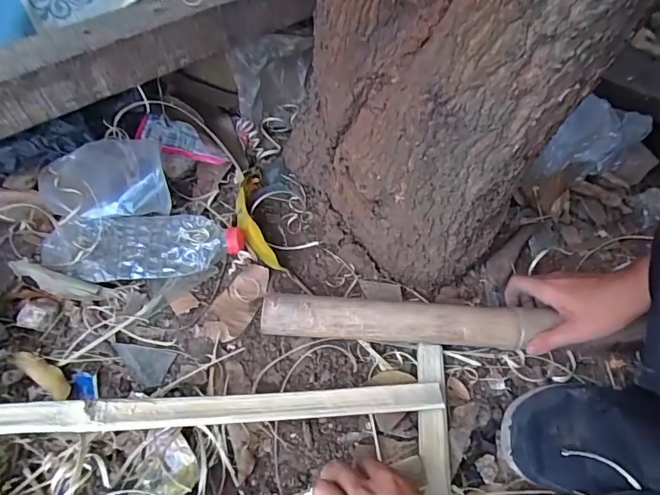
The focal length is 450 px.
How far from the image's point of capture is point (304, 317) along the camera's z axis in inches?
18.57

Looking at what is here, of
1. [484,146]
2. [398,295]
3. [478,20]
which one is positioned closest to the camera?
[478,20]

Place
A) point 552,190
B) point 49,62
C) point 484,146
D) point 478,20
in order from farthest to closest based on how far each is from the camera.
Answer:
point 552,190 > point 49,62 > point 484,146 > point 478,20

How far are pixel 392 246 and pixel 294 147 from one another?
20.3 cm

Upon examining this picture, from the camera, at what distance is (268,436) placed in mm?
458

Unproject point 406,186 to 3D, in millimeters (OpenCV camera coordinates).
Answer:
(73, -58, 435)

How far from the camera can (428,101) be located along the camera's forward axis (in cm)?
37.2

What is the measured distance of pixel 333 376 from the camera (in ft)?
1.622

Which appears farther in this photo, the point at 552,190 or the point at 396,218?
the point at 552,190

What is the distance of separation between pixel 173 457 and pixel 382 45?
0.427 metres

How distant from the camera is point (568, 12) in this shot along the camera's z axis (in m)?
0.285

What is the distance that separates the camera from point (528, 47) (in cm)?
30.6

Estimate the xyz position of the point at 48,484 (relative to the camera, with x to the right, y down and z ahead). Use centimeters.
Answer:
(-25.0, 21.0, 40.3)

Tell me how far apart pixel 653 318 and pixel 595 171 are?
1.448ft

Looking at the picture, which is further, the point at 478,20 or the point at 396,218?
the point at 396,218

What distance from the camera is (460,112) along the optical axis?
35.8cm

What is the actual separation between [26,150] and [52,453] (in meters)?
0.363

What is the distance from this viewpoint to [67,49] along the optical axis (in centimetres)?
43.5

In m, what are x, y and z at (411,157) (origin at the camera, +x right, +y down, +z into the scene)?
(0.073, -0.081, 0.409)

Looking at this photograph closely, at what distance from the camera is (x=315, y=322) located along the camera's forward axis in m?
0.472

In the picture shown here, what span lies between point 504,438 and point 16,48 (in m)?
0.606

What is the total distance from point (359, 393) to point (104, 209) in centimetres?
36.1

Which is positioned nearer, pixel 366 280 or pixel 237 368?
pixel 237 368
